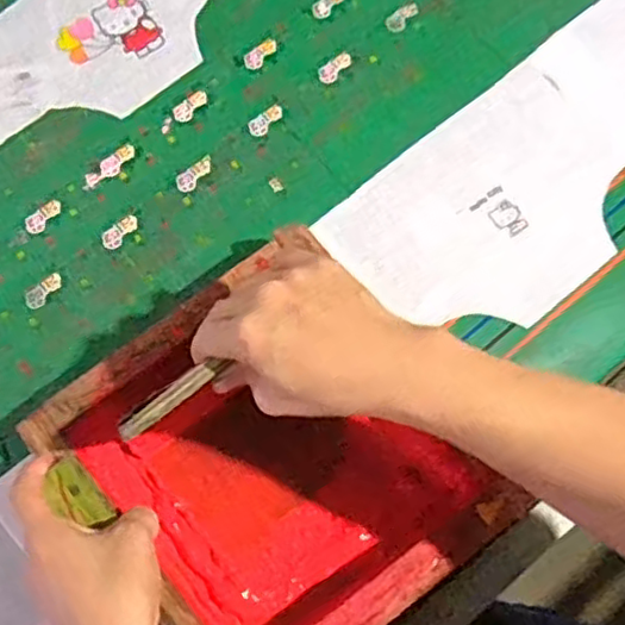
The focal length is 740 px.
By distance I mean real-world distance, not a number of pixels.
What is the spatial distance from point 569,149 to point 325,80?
205mm

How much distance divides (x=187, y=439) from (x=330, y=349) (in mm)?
178

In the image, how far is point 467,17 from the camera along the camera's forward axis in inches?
27.09

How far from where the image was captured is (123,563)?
1.337 feet

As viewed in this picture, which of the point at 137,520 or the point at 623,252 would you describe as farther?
the point at 623,252

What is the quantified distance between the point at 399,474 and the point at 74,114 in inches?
15.32

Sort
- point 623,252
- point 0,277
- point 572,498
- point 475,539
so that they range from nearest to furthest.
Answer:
point 572,498, point 475,539, point 0,277, point 623,252

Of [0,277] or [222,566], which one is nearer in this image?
[222,566]

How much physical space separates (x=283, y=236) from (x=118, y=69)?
0.220 metres

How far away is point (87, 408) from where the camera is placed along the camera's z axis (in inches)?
19.64

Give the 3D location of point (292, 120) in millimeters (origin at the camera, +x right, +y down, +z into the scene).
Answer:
(-19, -154, 635)

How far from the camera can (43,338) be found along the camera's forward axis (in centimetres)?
55.3

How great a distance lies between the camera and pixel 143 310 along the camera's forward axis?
56.7 cm

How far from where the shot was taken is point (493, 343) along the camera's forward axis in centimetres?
58.8

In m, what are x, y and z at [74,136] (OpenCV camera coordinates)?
(-0.196, -0.143, 0.612)

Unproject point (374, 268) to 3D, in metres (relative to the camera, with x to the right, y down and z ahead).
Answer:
(0.046, -0.032, 0.597)

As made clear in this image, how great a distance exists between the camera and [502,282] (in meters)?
0.603

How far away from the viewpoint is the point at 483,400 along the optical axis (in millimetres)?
404

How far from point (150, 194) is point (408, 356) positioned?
29.0cm

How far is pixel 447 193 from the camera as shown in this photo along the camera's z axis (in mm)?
631

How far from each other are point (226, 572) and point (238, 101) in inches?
14.91

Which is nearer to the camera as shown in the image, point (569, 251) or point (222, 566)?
point (222, 566)

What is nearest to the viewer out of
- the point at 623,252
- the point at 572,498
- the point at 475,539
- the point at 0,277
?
the point at 572,498
